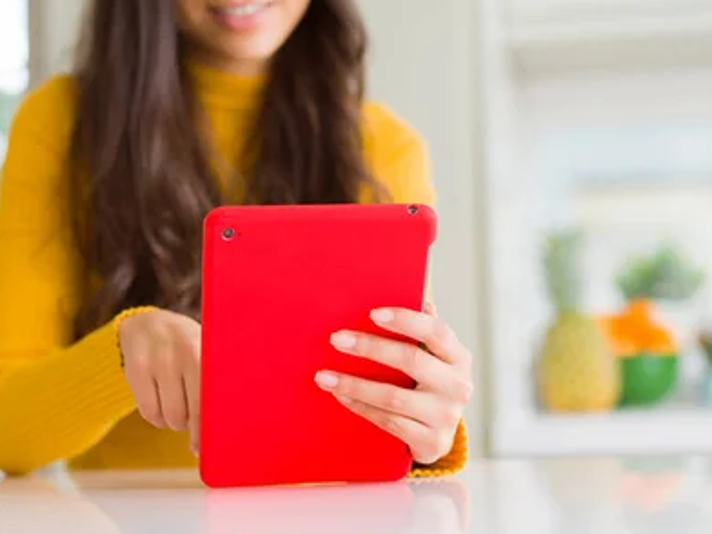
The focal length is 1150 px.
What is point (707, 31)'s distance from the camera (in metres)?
2.39

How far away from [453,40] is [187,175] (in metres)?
1.13

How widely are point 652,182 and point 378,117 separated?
4.62ft

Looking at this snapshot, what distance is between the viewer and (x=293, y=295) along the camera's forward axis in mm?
821

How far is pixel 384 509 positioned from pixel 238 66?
920 mm

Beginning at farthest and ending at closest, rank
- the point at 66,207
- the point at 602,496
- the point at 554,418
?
the point at 554,418, the point at 66,207, the point at 602,496

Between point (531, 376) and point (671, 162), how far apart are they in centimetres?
67

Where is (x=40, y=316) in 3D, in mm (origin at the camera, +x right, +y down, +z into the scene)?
(-355, 56, 1291)

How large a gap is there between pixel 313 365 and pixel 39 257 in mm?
586

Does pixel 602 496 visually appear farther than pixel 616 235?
No

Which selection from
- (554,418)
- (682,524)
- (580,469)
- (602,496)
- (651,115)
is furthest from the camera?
(651,115)

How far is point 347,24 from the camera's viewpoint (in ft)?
4.92

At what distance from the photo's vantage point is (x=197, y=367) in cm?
93

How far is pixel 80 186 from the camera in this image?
1402 millimetres

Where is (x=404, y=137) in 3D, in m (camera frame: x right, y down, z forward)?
(0.06, -0.17, 1.54)

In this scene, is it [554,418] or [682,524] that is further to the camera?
[554,418]

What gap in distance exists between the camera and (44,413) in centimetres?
111

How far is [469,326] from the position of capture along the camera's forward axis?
236cm

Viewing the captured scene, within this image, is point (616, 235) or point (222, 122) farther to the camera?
point (616, 235)

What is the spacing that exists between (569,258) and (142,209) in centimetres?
127

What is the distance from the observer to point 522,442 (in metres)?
2.32

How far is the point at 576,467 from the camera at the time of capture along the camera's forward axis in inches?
41.9

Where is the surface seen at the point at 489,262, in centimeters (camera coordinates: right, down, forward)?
(27, -1, 236)
